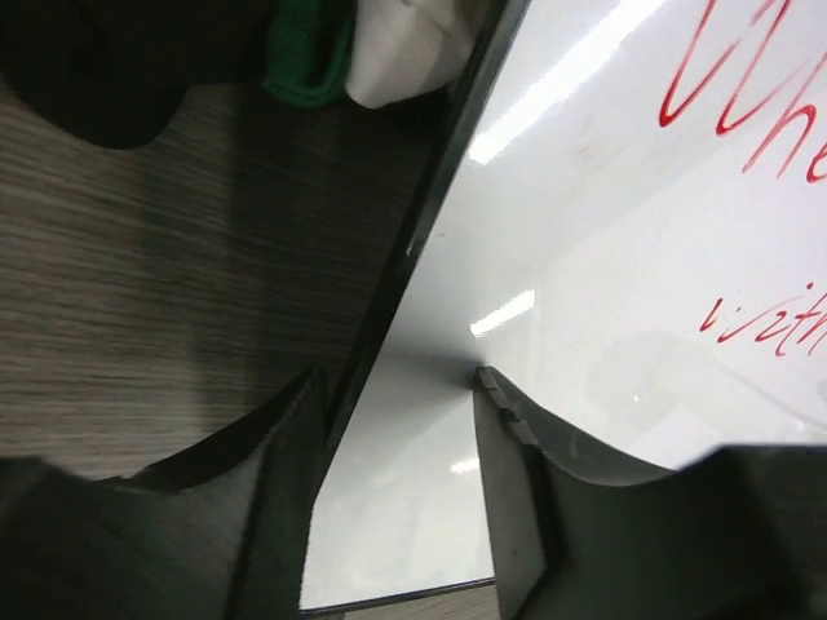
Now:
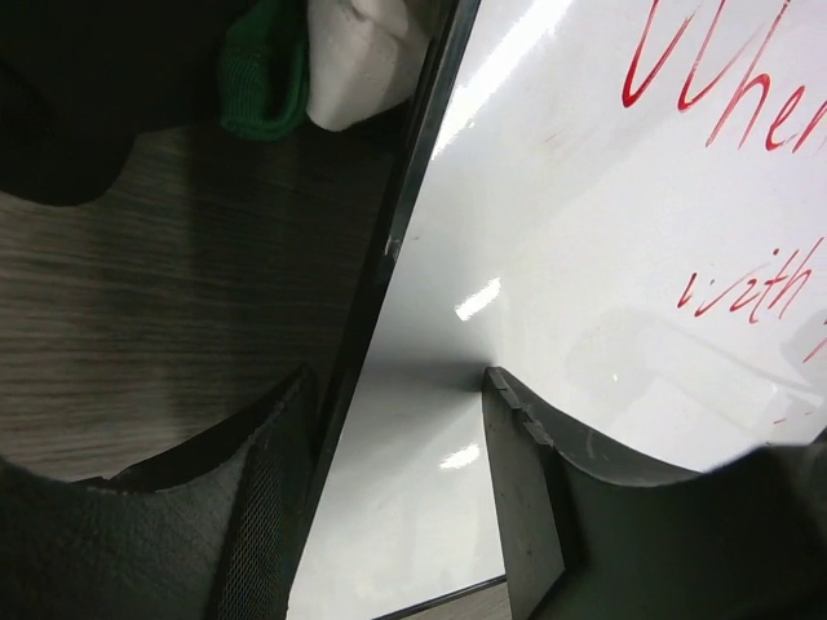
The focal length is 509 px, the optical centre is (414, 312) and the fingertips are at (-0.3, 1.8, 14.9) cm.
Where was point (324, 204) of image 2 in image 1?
[360, 179]
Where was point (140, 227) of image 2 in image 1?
[190, 179]
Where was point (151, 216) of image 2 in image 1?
[202, 169]
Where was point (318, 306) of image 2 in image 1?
[346, 277]
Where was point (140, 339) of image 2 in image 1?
[179, 283]
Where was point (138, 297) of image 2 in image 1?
[182, 244]
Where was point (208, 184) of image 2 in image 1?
[255, 145]
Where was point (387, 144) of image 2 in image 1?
[425, 130]
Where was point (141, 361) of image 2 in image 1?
[178, 304]
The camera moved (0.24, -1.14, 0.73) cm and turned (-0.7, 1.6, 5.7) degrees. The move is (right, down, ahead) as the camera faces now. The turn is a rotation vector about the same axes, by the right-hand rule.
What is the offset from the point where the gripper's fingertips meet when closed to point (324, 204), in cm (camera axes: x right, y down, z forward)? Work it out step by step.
Match in image 1: (360, 179)
Lens distortion: small
Without the rotation = (360, 179) rotated by (0.7, -1.6, -5.7) degrees = (332, 179)
Disparity in y = 179 - 204 = -25 px
Pixels from centre = 179 - 312 = -133 px
Depth = (focal length · move down - pixels from centre · move ahead) / disparity = (509 · (-1.14) - (-133) · 0.73) / (-25) = (-580.26 - (-97.09)) / (-25) = -483.17 / (-25) = 19.3 cm
Right of the camera = (x - centre x) · depth / focal length = (324 - 414) · 19.3 / 509 = -3.4 cm
Down from the camera = (y - centre y) · depth / focal length = (204 - 312) · 19.3 / 509 = -4.1 cm
Offset = (right, down, depth) - fingertips = (-3.4, -4.1, 19.3) - (-0.3, 1.8, 14.9) = (-3.1, -5.9, 4.4) cm
Would closing now pinch that exact spot? no
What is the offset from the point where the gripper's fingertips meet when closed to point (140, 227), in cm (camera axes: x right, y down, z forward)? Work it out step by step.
Match in image 1: (190, 179)
Lens distortion: small
Without the rotation = (190, 179) rotated by (0.7, -1.6, -5.7) degrees = (159, 195)
Disparity in y = 195 - 227 = -32 px
Pixels from centre = 195 - 312 = -117 px
Depth = (focal length · move down - pixels from centre · move ahead) / disparity = (509 · (-1.14) - (-117) · 0.73) / (-32) = (-580.26 - (-85.41)) / (-32) = -494.85 / (-32) = 15.5 cm
Right of the camera = (x - centre x) · depth / focal length = (140 - 414) · 15.5 / 509 = -8.3 cm
Down from the camera = (y - centre y) · depth / focal length = (227 - 312) · 15.5 / 509 = -2.6 cm
Offset = (right, down, depth) - fingertips = (-8.3, -2.6, 15.5) - (-0.3, 1.8, 14.9) = (-8.0, -4.4, 0.6) cm
Would closing now pinch that exact spot? no
